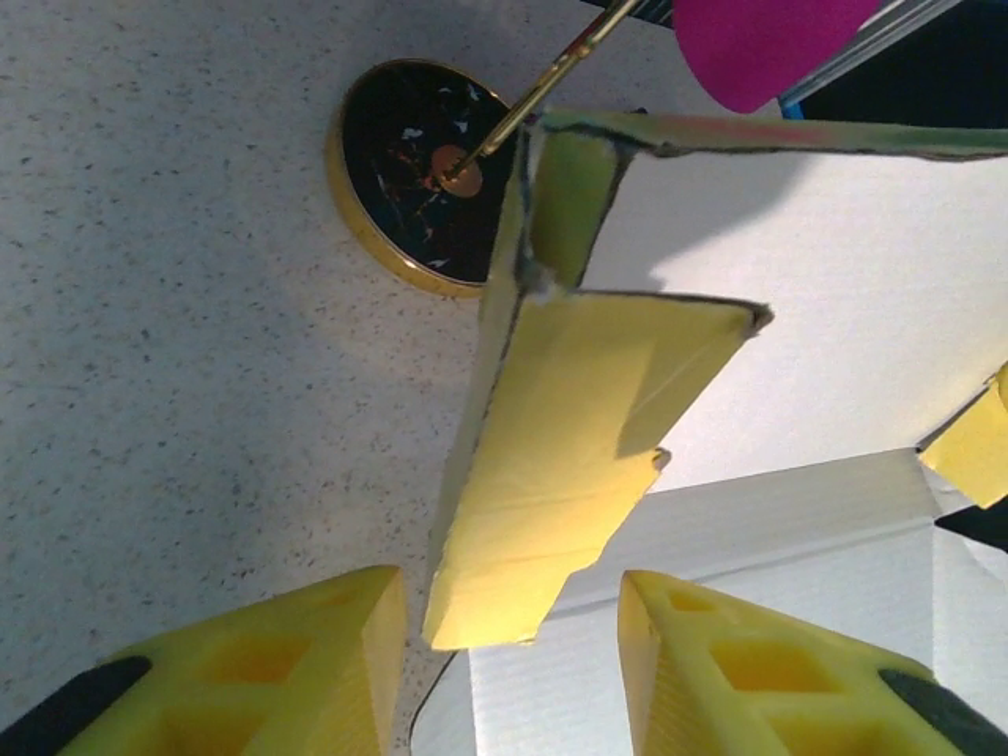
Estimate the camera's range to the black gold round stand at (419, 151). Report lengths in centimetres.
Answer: By my estimate, the black gold round stand at (419, 151) is 37.2 centimetres from the camera.
